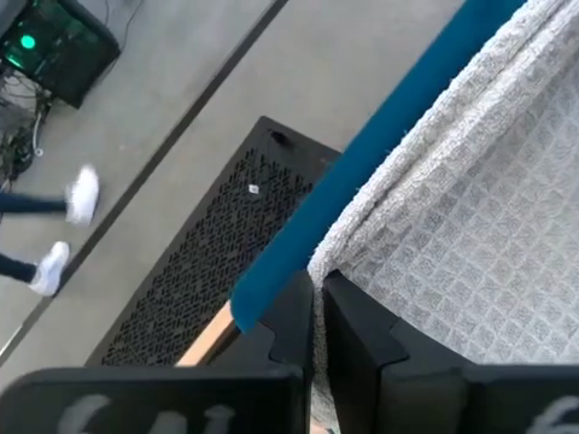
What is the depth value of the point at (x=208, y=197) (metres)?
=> approximately 0.71 m
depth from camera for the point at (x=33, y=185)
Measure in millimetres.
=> approximately 2140 mm
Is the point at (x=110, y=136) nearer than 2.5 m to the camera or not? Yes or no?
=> yes
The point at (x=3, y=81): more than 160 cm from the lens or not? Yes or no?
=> yes
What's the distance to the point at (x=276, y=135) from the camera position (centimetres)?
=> approximately 69 cm
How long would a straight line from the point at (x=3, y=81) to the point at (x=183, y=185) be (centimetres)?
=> approximately 152 cm
